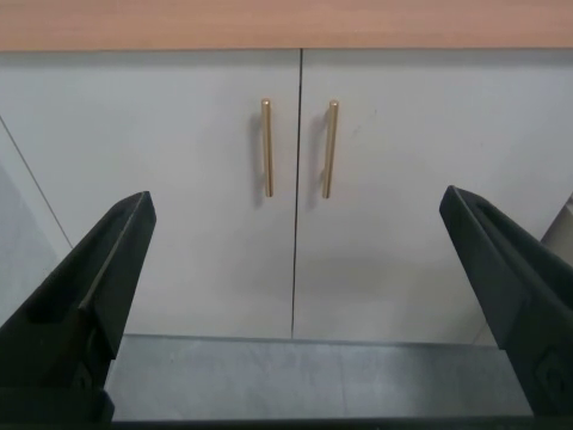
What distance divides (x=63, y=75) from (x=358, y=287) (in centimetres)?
56.7

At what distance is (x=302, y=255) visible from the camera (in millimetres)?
662

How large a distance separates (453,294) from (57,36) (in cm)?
72.7

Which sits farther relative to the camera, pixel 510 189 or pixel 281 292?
pixel 281 292

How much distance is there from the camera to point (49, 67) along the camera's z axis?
0.442 metres

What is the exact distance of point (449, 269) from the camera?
68.1 centimetres

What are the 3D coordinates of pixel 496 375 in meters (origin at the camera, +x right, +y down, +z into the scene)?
(0.487, 0.375, 0.916)

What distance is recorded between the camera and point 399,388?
0.896 metres

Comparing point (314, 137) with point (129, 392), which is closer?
point (314, 137)

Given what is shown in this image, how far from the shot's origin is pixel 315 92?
45.9 centimetres

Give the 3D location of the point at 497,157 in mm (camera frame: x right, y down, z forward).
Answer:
(274, -76, 518)

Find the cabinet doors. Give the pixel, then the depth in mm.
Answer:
[296, 179], 553 mm

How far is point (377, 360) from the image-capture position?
942 mm

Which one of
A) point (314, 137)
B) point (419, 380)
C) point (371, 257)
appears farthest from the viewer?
point (419, 380)

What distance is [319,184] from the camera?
1.822ft

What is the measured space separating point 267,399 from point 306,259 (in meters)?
0.402

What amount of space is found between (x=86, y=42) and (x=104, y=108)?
0.083 meters

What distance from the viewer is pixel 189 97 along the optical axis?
1.526 ft
